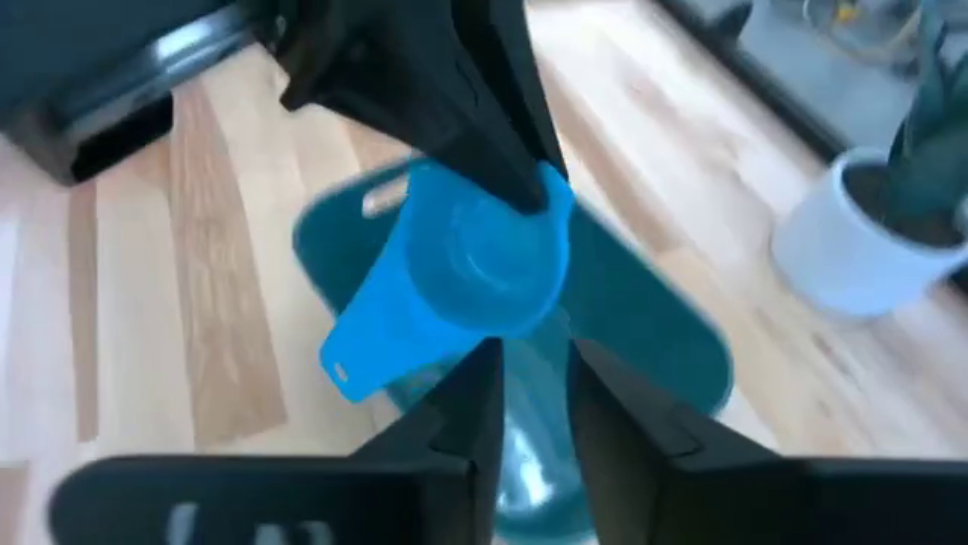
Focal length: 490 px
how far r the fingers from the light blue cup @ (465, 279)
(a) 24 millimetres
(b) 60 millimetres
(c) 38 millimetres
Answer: b
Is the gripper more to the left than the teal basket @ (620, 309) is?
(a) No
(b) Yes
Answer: b
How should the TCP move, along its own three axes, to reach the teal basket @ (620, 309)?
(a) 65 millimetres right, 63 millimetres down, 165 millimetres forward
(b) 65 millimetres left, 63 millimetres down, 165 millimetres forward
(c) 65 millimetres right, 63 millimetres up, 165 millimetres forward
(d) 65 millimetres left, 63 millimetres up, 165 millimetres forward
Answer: a
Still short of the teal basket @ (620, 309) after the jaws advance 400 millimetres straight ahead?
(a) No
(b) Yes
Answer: a
